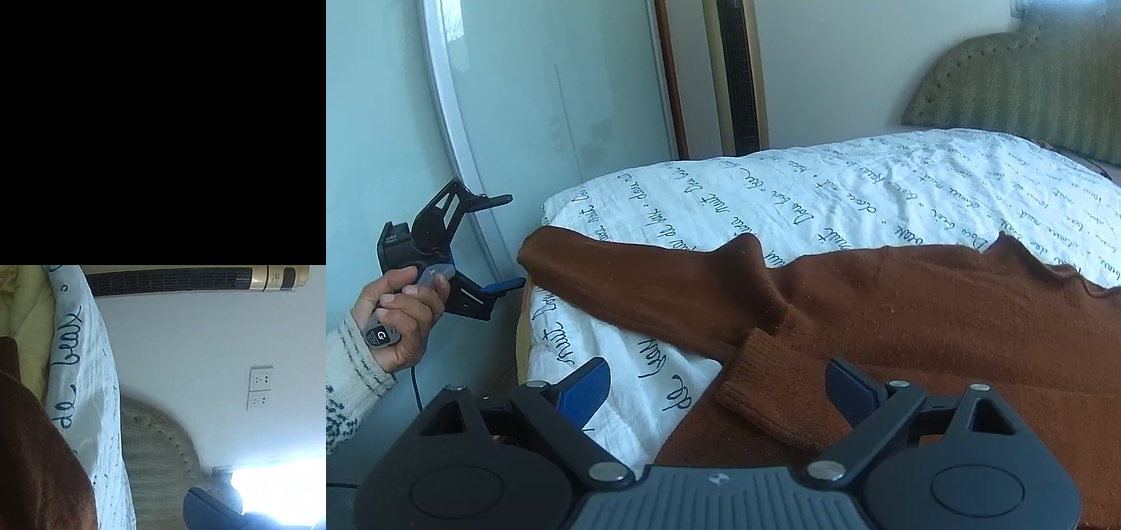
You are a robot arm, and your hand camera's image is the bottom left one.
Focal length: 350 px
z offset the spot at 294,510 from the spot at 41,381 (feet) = 4.9
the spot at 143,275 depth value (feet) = 2.5
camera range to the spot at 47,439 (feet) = 0.5
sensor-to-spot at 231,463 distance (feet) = 4.7
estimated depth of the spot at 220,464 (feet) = 4.7
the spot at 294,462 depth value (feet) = 4.9
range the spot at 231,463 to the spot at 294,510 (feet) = 1.9
